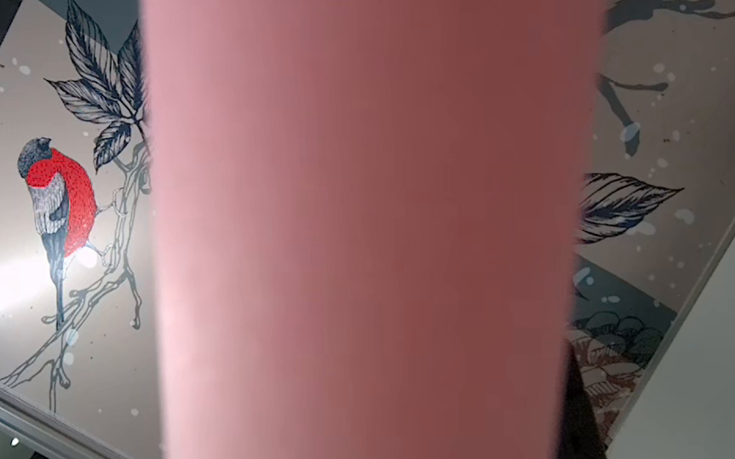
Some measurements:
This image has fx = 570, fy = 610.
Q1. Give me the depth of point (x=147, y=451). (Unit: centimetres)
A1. 80.2 centimetres

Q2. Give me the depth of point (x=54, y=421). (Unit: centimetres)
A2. 78.4 centimetres

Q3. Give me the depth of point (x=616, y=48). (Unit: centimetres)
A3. 78.6 centimetres

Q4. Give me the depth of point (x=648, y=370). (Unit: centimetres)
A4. 83.2 centimetres

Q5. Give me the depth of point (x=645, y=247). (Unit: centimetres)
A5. 82.3 centimetres

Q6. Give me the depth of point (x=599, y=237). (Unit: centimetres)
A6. 81.8 centimetres

